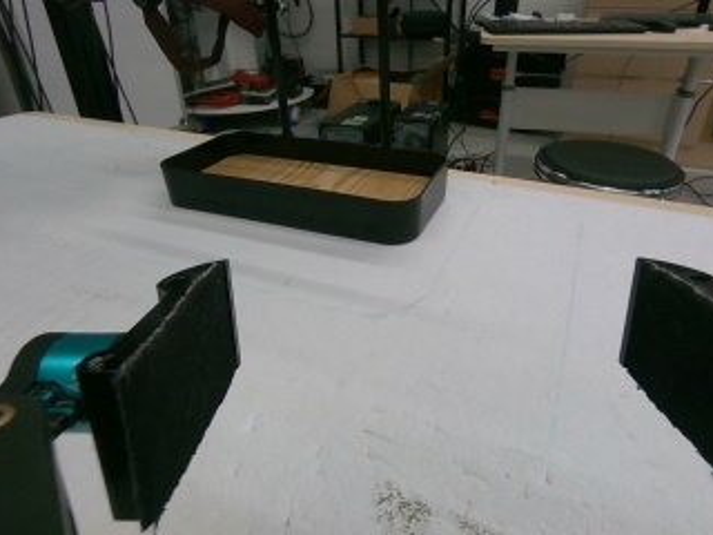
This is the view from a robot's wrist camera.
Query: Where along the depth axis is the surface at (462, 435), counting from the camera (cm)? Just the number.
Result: 17.8
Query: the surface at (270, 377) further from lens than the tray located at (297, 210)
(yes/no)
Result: no
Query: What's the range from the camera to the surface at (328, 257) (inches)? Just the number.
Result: 11.5
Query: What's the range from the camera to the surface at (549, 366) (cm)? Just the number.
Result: 20.7
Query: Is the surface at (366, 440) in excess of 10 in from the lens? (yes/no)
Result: no
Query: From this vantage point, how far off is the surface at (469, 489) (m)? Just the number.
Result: 0.159
